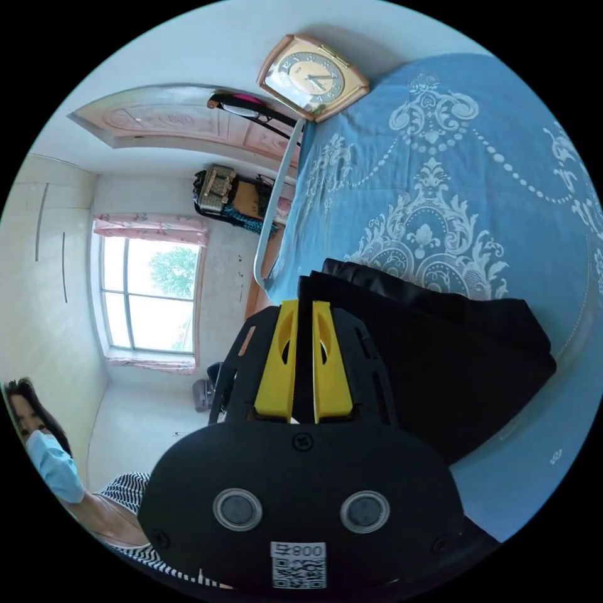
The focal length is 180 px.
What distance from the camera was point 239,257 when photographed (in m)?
3.07

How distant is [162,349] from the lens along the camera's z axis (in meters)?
3.17

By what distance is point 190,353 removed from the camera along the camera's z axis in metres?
3.49

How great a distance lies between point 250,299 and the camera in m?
3.46

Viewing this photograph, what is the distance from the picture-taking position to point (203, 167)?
5.585 feet

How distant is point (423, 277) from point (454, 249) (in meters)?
0.08

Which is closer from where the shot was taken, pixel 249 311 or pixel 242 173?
pixel 242 173

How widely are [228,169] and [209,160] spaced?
273 millimetres

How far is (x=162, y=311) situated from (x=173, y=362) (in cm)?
121.1

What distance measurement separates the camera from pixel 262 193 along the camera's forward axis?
6.870 ft

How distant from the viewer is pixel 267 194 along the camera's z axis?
6.855ft

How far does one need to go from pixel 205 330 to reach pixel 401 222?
3783 millimetres

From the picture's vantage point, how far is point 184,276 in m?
2.85

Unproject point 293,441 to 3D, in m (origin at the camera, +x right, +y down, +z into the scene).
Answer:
(-0.003, 0.041, 0.045)

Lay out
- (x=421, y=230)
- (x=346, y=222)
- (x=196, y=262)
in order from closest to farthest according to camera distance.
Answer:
(x=421, y=230), (x=346, y=222), (x=196, y=262)

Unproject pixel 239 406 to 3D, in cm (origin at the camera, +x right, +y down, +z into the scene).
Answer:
(-2.5, 3.8, 5.9)

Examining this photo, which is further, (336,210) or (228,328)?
(228,328)

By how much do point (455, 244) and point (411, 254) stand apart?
93 millimetres

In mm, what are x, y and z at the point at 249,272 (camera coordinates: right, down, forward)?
(-1034, -641, 3229)

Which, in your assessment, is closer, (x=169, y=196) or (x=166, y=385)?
(x=169, y=196)

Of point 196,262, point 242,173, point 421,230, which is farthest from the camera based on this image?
point 196,262

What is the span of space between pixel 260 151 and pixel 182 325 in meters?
3.42

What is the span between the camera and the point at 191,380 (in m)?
3.50
